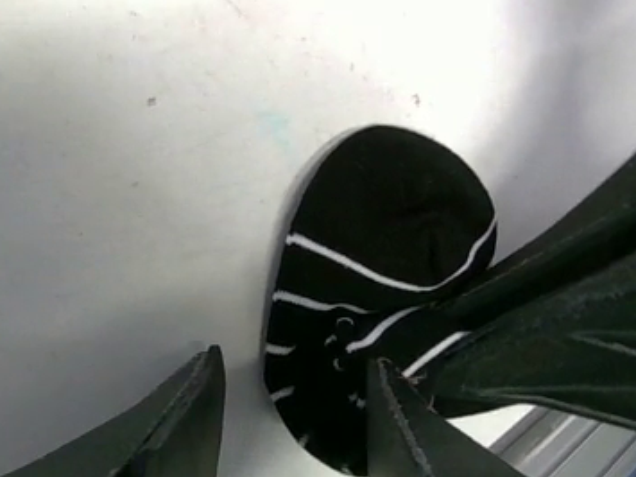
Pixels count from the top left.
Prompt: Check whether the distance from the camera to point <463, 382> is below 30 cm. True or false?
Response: true

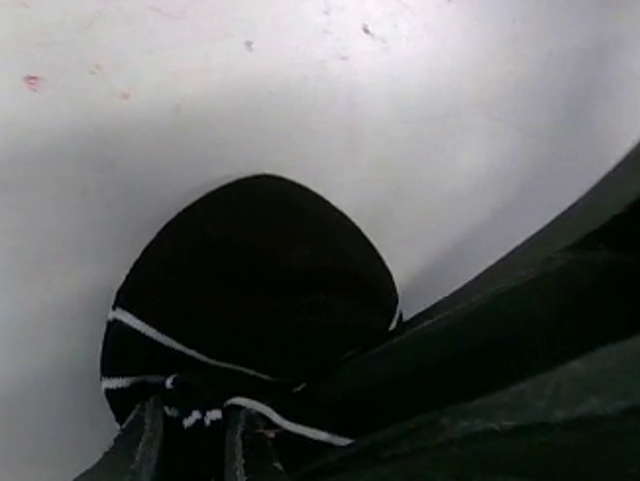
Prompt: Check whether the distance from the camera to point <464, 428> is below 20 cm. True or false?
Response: true

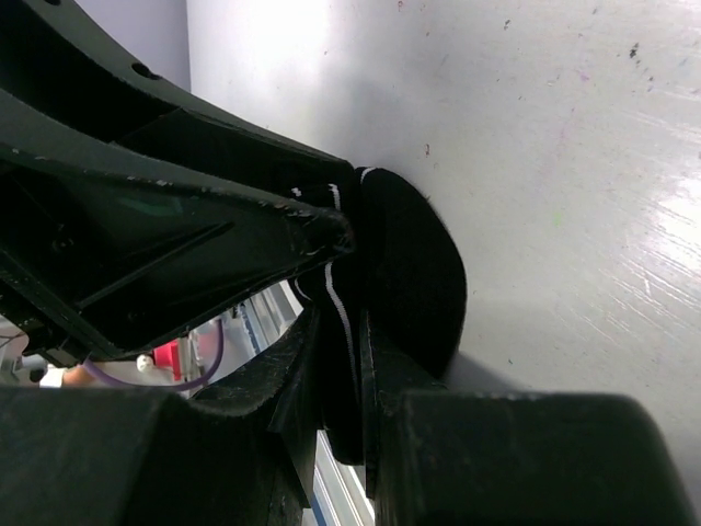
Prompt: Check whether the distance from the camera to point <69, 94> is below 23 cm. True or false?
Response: true

